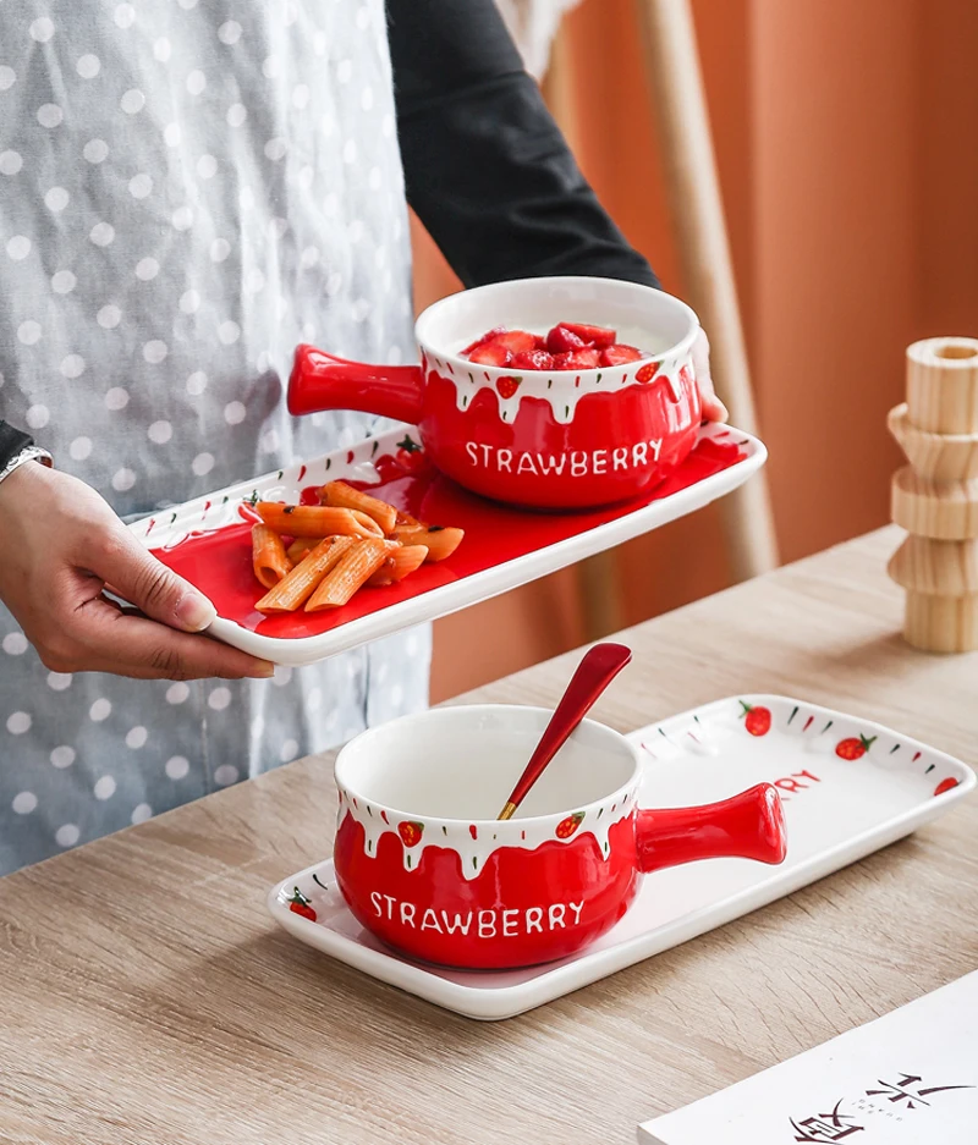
Input: the depth at the white serving plate near (693, 891)?
Output: Around 92 centimeters
Input: What distance separates the red ceramic bowl near (521, 859) from the camera?
Output: Around 85 centimeters
Input: From where this photo was taken, how far away is the penne pasta near (316, 521)?
Output: Around 100 centimeters
Input: What depth does the camera see the red ceramic spoon near (570, 713) at?
Output: Around 91 centimeters
Input: How far away does point (95, 78) sit from the point where this was shot?
Output: Around 103 centimeters
Input: What's the distance from my viewpoint to point (901, 706)?
Output: Around 109 centimeters
Input: Say how far the white serving plate near (693, 891) is from the red ceramic spoon near (570, 713).
Output: Around 9 centimeters
Input: Report the depth value at point (654, 304).
Output: Around 107 centimeters
